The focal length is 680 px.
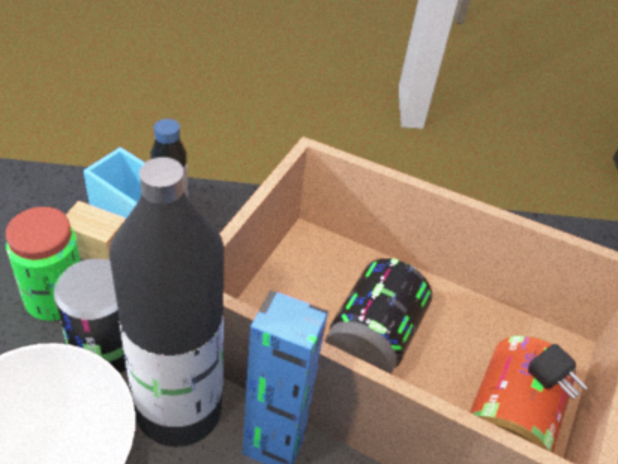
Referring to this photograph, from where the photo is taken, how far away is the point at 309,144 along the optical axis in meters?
0.79

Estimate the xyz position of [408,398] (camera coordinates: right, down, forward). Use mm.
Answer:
(79, 136, 578)

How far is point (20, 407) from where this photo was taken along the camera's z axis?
637mm

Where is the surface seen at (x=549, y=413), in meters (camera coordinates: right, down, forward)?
(0.207, 0.159, 0.641)

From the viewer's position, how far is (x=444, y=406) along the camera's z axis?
57.6 cm

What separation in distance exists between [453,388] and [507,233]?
0.553 ft

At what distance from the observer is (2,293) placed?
74.6cm

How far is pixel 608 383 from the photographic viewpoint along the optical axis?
0.64 metres

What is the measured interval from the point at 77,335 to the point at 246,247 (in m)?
0.20

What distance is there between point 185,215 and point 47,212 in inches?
11.10

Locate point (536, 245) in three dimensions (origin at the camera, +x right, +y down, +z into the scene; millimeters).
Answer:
(228, 13, 741)

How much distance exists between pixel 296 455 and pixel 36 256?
0.32m

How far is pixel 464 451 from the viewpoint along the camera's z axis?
58.9cm

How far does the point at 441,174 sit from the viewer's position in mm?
2317

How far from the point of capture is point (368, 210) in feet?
2.67

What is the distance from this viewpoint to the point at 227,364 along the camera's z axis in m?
0.69
